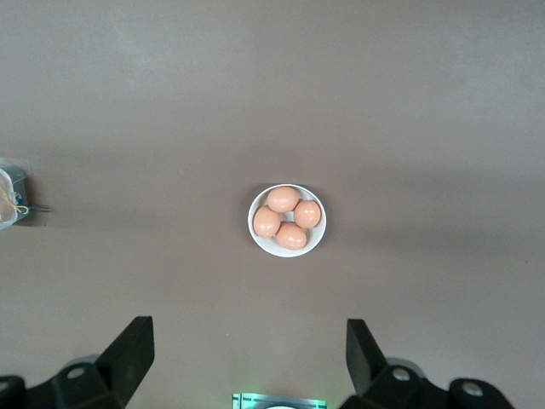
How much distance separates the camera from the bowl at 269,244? 52.5 centimetres.
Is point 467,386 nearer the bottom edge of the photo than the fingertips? Yes.
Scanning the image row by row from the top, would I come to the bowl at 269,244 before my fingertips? Yes.
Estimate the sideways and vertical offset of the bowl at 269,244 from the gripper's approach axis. 0.6 centimetres right; 4.4 centimetres down.
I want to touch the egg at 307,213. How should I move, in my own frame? 6.4 centimetres right; 0.9 centimetres up; 33.7 centimetres forward.
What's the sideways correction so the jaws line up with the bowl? 0.6 centimetres right.
